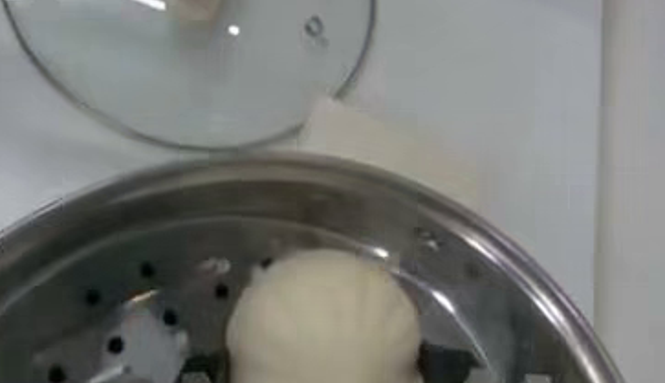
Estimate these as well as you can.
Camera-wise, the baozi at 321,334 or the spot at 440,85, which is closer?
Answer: baozi at 321,334
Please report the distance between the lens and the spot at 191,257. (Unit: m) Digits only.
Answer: 0.258
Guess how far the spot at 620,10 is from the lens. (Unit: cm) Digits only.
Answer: 58.4
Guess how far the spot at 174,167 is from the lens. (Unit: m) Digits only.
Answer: 0.236
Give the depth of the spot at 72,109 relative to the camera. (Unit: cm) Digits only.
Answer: 40.7
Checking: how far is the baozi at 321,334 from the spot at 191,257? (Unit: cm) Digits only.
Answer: 7.1
